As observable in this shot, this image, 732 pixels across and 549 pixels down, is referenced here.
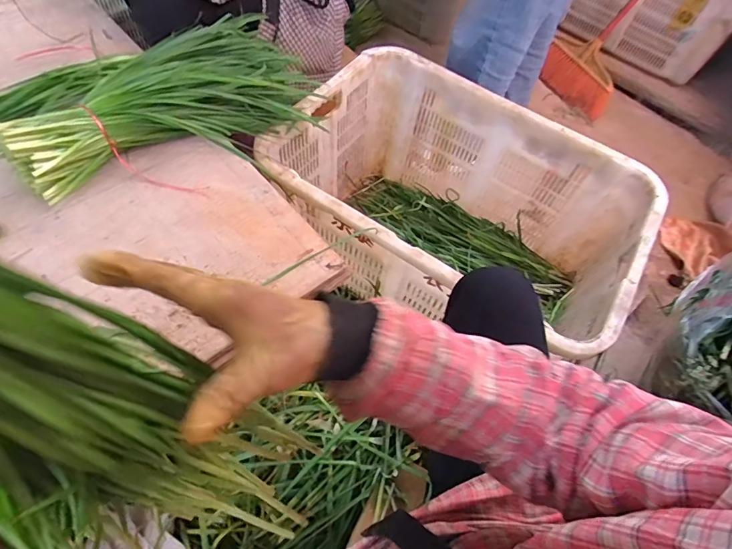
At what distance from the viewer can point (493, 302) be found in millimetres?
532

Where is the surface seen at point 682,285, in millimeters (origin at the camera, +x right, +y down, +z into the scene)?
(806, 28, 1085)

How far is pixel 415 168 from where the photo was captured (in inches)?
44.14

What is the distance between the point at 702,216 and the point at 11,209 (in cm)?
165.4

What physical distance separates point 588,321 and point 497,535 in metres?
0.447

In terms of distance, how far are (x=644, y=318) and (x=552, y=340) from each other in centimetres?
60.4

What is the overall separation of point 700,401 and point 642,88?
53.55 inches

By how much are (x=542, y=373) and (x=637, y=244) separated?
520mm

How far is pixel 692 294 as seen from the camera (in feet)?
2.232

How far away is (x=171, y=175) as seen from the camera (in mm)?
650

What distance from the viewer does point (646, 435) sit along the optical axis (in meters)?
0.282

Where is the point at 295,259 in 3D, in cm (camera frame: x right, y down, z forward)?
(-9.7, -2.1, 58.8)

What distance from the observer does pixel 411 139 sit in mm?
1067

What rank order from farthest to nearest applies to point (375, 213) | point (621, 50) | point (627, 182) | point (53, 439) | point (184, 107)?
1. point (621, 50)
2. point (375, 213)
3. point (627, 182)
4. point (184, 107)
5. point (53, 439)

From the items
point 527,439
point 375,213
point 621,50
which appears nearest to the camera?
point 527,439

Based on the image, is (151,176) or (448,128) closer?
(151,176)

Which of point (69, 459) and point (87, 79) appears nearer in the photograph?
point (69, 459)

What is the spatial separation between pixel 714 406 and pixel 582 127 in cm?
115.1

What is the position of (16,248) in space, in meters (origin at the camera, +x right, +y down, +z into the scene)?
(-0.455, -0.034, 0.554)

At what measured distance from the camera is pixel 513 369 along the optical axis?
1.078 ft

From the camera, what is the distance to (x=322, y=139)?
3.011 feet

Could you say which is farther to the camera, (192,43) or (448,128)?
(448,128)

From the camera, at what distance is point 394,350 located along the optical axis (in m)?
0.280
